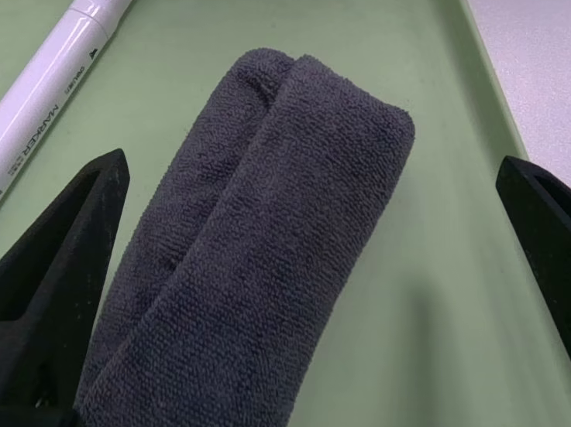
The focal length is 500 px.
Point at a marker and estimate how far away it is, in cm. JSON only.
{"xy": [22, 118], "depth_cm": 16.8}
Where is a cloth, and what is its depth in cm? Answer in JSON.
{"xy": [254, 227], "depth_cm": 12.1}
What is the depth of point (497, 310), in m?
0.159
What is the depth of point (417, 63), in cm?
19.0
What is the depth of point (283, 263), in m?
0.121
